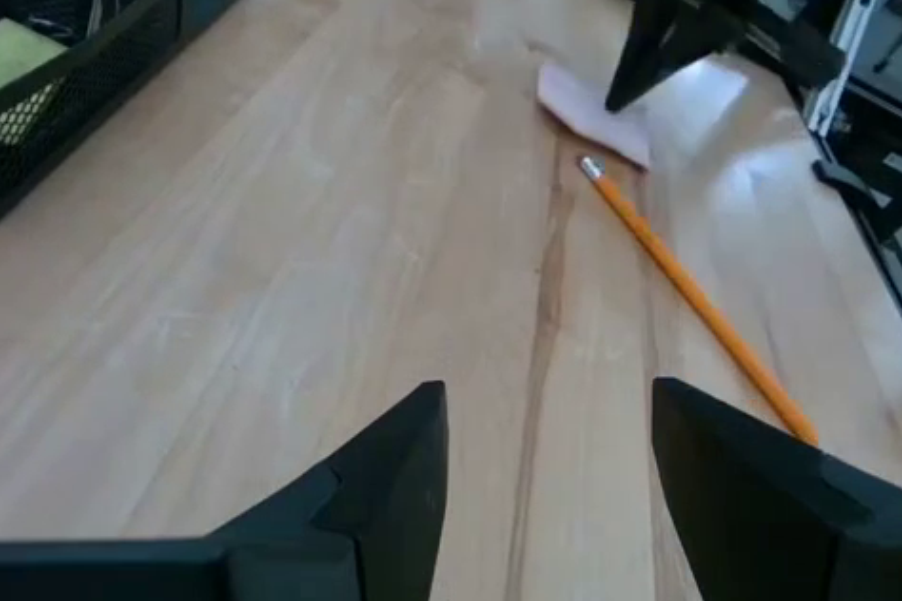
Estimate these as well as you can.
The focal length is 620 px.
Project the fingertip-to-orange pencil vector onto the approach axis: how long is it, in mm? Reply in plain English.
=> Roughly 145 mm ahead of the tips.
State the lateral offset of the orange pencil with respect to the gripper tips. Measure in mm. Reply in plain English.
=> It comes to 100 mm to the right.
